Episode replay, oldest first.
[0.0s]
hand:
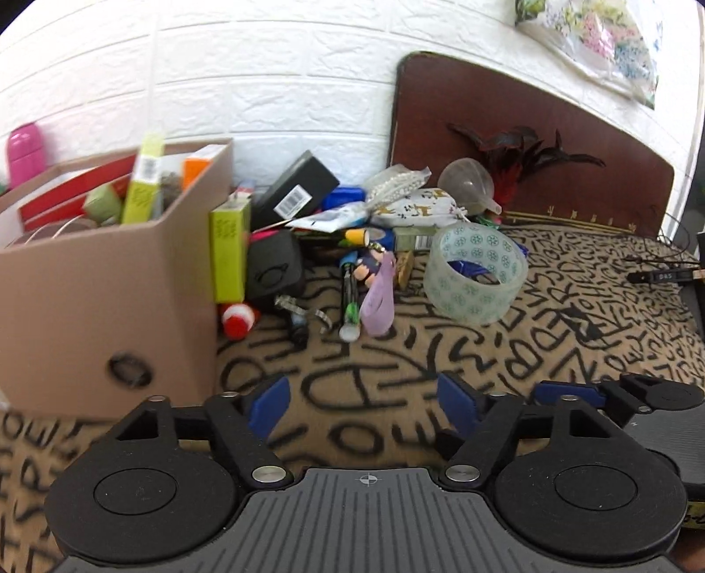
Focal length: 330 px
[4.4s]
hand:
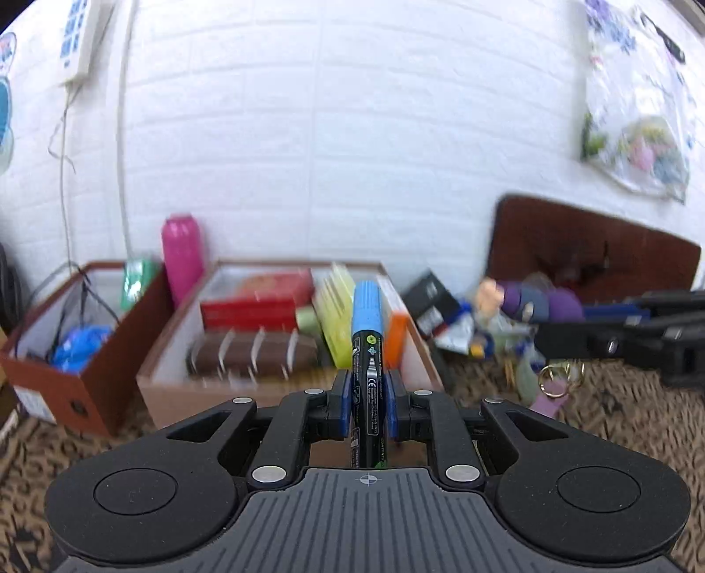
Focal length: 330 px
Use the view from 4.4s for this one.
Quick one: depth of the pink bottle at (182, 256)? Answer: 0.442 meters
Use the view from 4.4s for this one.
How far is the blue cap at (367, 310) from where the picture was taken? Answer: 0.168 meters
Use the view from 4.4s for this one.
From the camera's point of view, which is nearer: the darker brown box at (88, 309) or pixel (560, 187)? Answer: The darker brown box at (88, 309)
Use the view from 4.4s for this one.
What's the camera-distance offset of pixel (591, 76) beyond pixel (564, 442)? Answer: 0.341 meters
